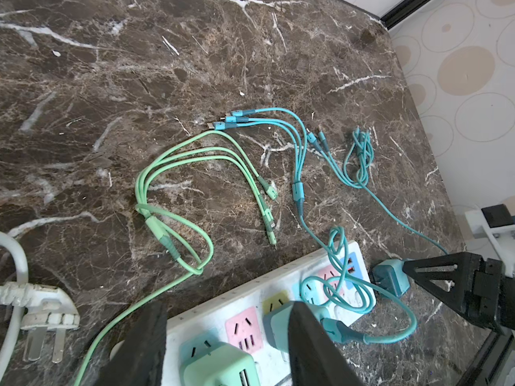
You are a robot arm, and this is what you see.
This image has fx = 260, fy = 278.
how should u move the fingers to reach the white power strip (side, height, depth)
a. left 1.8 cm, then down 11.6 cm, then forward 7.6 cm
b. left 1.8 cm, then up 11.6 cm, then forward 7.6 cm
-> a.
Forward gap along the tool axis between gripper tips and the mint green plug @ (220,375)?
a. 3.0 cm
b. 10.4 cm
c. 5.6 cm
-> a.
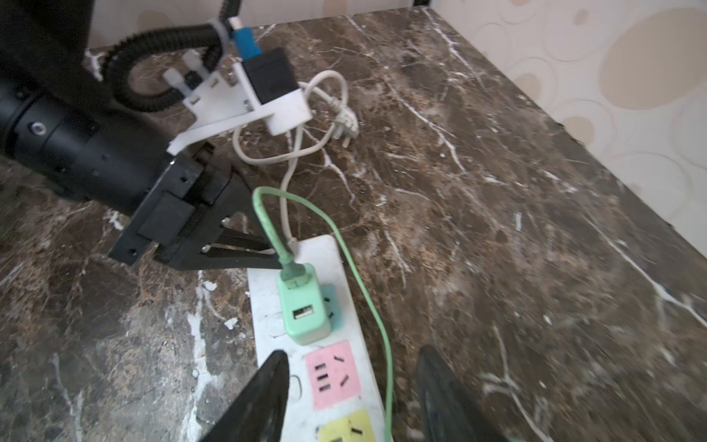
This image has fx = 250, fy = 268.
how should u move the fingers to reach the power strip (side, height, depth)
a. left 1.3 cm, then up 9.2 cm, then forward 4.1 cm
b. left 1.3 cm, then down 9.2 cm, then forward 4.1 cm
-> b.
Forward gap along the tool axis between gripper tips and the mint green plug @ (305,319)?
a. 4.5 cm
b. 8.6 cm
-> a.
